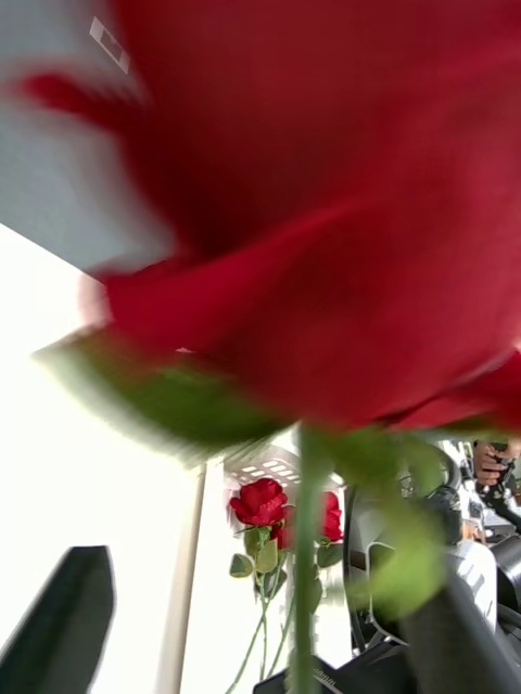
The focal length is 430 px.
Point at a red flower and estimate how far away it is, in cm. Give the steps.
Location: (261, 502)
Edges: (236, 513), (284, 494)
Size in the image = sqrt((284 - 236)^2 + (513 - 494)^2) = 52 px
Actual size: about 8.0 cm
Distance = focal length * actual size / size in the image = 430 * 8.0 / 52 = 66.2 cm
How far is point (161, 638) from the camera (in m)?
0.493
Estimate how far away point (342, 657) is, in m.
0.627
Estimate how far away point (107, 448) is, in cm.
50.1
